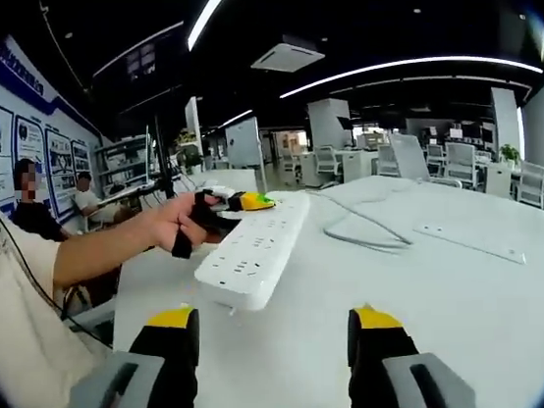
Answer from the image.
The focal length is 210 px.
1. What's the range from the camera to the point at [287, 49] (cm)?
242.3 cm
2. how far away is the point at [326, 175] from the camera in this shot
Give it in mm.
4135 mm
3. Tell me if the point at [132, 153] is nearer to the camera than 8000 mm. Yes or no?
yes
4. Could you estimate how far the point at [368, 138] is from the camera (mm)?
5349 mm
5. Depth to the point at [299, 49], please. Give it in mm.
2432 mm
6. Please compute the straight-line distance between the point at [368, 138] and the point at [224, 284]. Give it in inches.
245.8 in
